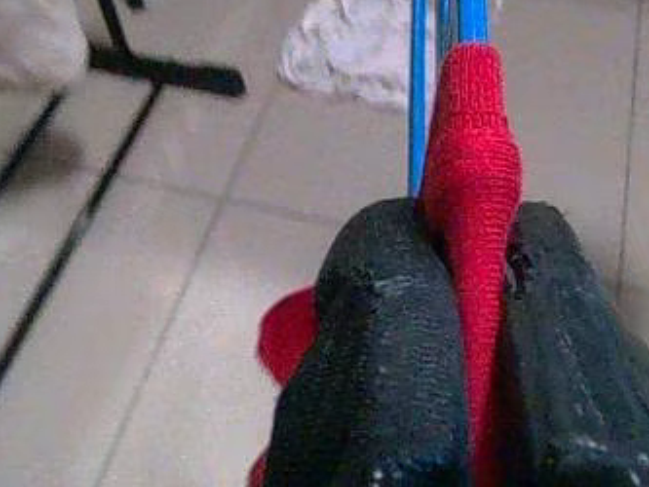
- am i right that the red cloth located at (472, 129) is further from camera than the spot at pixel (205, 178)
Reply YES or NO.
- NO.
